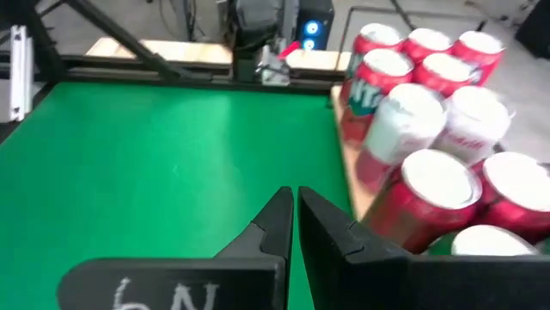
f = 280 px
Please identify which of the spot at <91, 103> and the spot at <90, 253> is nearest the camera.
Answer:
the spot at <90, 253>
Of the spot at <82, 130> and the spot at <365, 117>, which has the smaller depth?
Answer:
the spot at <365, 117>
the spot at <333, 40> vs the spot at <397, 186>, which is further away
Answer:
the spot at <333, 40>
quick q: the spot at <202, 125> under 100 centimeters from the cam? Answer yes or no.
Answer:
yes
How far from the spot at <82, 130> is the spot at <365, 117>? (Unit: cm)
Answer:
43.3 centimeters
